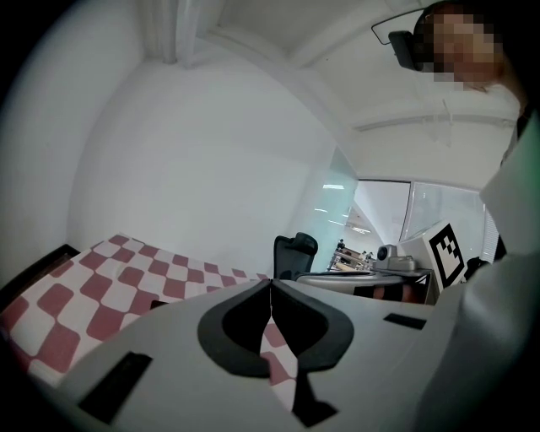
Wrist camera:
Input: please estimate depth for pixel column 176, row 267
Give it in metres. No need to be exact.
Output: 0.40 m
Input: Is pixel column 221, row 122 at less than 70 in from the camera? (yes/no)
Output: yes
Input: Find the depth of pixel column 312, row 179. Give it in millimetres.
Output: 1507 mm
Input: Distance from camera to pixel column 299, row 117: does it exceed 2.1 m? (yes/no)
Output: no
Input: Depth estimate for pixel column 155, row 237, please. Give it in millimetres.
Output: 832 mm
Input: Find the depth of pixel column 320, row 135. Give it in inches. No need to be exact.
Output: 57 in
